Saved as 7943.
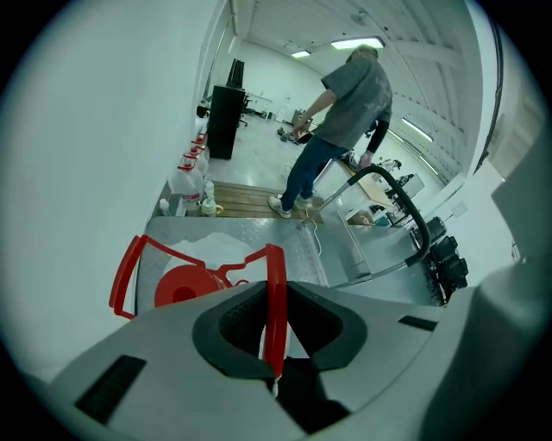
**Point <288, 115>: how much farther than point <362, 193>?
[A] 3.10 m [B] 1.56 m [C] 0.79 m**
[A]

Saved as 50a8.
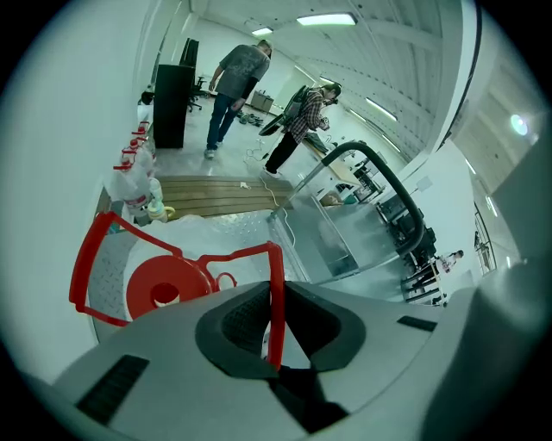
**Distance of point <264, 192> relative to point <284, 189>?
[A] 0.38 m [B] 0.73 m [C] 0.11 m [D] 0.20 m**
[A]

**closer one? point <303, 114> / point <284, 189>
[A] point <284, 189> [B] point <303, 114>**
[B]

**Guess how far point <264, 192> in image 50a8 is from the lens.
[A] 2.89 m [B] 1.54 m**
[B]

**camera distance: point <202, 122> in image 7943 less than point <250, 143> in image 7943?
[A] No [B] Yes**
[B]

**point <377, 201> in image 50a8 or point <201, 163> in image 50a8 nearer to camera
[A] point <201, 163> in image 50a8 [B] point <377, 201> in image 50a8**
[A]

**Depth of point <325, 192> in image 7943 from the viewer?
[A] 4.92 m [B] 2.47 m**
[B]

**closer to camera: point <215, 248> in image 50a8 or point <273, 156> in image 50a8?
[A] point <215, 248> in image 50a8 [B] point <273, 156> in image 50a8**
[A]

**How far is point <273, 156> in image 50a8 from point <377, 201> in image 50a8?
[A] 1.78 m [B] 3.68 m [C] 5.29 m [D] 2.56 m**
[B]

